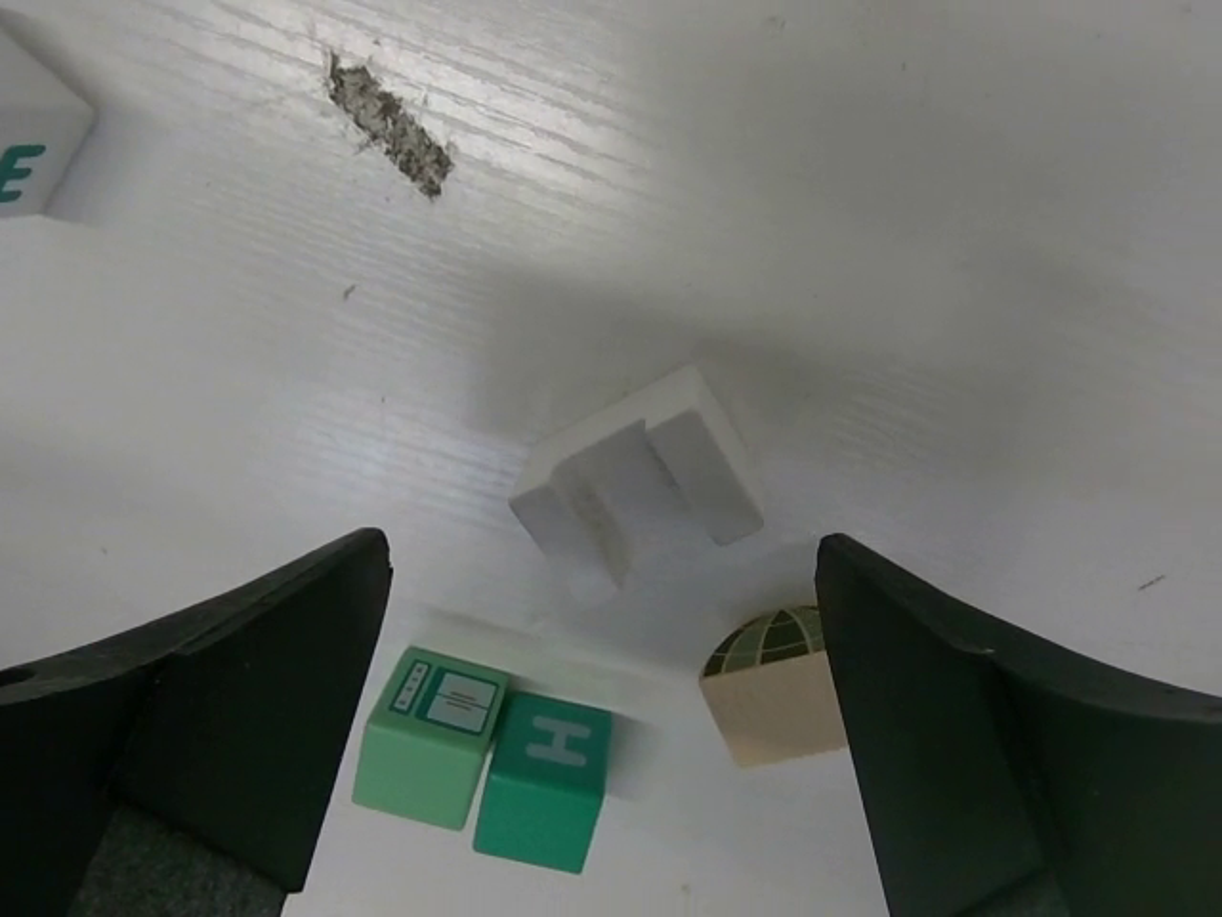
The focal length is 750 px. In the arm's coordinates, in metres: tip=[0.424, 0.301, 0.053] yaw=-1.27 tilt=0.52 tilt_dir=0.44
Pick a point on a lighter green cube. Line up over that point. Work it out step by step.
Lighter green cube: at (430, 726)
Where the gripper would land: (614, 488)
Error right in the image ≈ -0.042 m
Error up in the image ≈ -0.056 m
Image right, in the arm's axes = (cos(yaw), sin(yaw)) = (cos(-1.27), sin(-1.27)) = (0.296, -0.955)
Image up, in the arm's axes = (-sin(yaw), cos(yaw)) = (0.955, 0.296)
Move = error right × image right + error up × image up = -0.042 × (0.296, -0.955) + (-0.056) × (0.955, 0.296) = (-0.066, 0.024) m
Goal = tip + move = (0.424, 0.301) + (-0.066, 0.024) = (0.358, 0.325) m
Length of the move = √((-0.066)² + 0.024²) = 0.070 m
Lined up to begin with (within 0.02 m)? 0.070 ≥ 0.02, so no
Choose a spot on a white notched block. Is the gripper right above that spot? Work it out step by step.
White notched block: at (673, 425)
Where the gripper would land: (614, 488)
Error right in the image ≈ 0.014 m
Error up in the image ≈ 0.021 m
Image right, in the arm's axes = (cos(yaw), sin(yaw)) = (cos(-1.27), sin(-1.27)) = (0.296, -0.955)
Image up, in the arm's axes = (-sin(yaw), cos(yaw)) = (0.955, 0.296)
Move = error right × image right + error up × image up = 0.014 × (0.296, -0.955) + 0.021 × (0.955, 0.296) = (0.024, -0.007) m
Goal = tip + move = (0.424, 0.301) + (0.024, -0.007) = (0.448, 0.294) m
Length of the move = √(0.024² + (-0.007)²) = 0.025 m
Lined up (within 0.02 m)? 0.025 ≥ 0.02, so no
